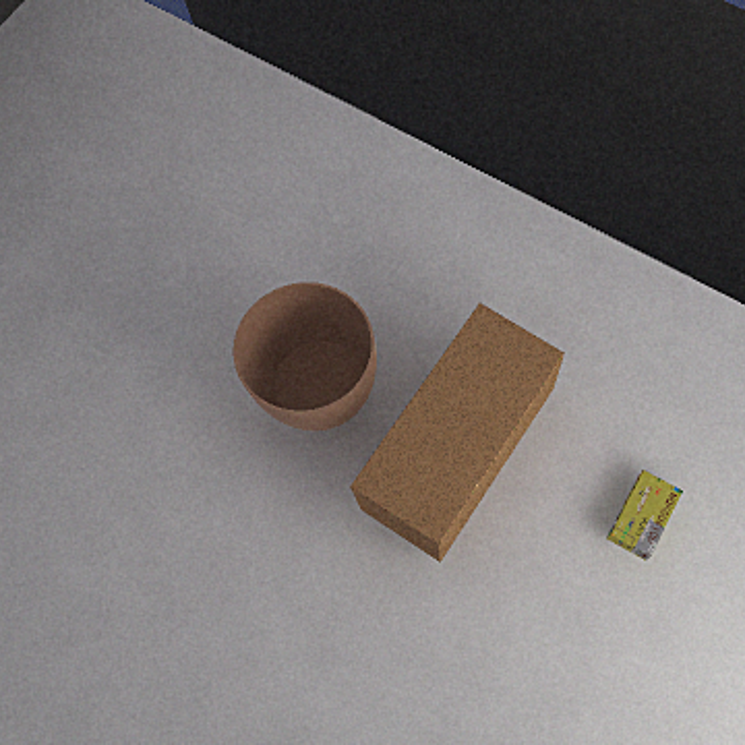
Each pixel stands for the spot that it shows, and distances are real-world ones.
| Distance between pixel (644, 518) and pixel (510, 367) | 21.9 centimeters |
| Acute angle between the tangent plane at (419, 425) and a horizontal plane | 0 deg |
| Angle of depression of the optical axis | 69 deg |
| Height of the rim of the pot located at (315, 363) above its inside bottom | 11.7 centimeters |
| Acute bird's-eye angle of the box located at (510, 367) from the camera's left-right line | 55 deg |
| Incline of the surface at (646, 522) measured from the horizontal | 0 deg |
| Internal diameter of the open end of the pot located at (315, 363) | 13.9 centimeters |
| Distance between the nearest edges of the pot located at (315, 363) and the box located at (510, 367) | 5.0 centimeters |
